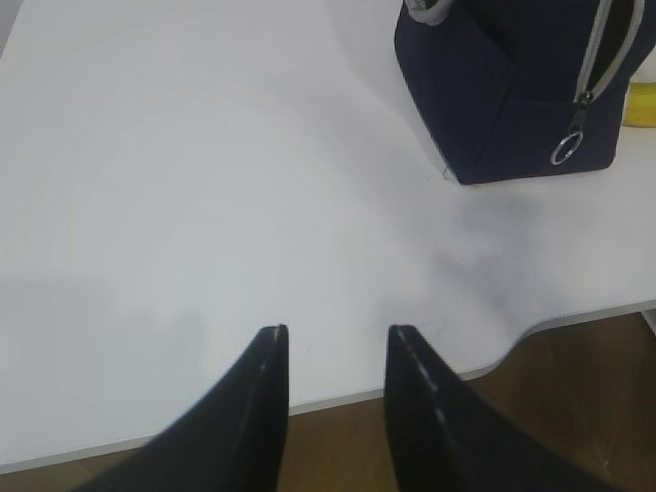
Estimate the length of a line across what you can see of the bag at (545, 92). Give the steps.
Actual span: about 19.5 cm
Endpoints: (410, 92), (625, 92)
Apparent span = 625 - 410 = 215 px
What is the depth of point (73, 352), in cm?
36.6
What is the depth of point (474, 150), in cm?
42.8
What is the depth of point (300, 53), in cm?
59.7
